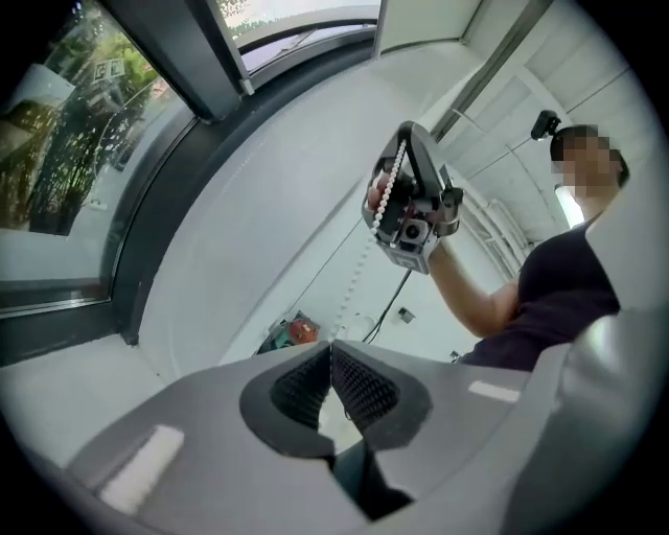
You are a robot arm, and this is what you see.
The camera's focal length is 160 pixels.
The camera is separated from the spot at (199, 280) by 26 cm.
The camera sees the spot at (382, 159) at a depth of 16 cm.
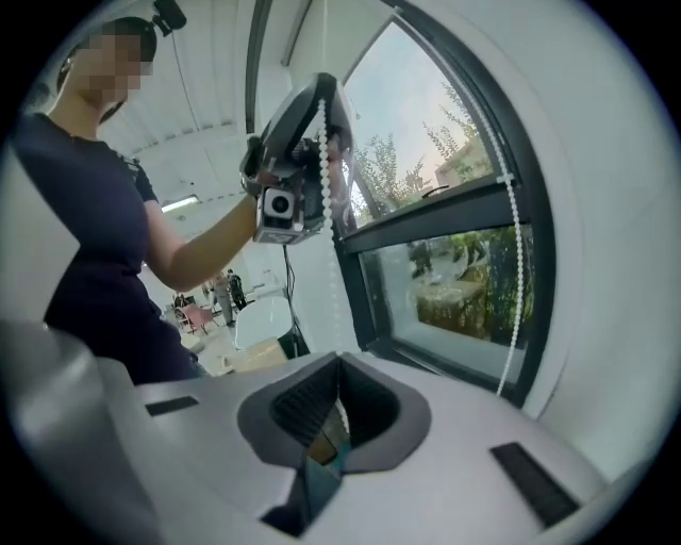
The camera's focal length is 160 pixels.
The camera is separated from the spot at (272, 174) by 15 cm.
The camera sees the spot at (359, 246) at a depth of 68 cm.
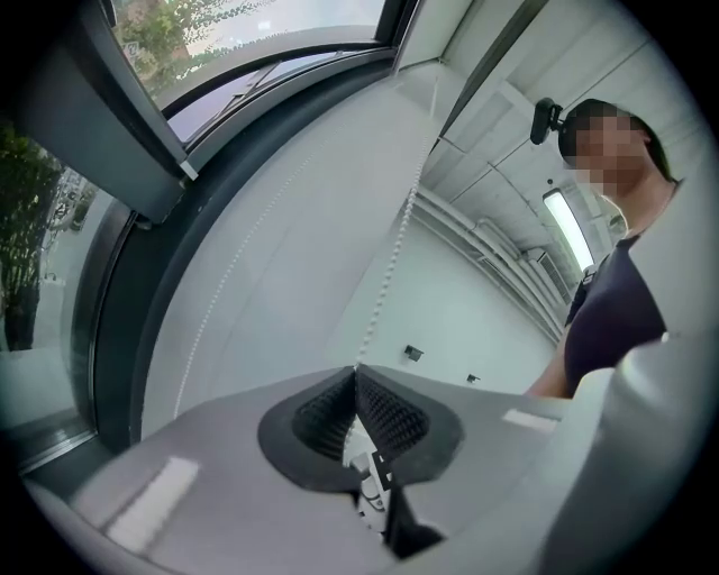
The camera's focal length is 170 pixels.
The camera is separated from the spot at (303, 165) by 23 cm.
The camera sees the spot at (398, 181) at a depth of 25 cm.
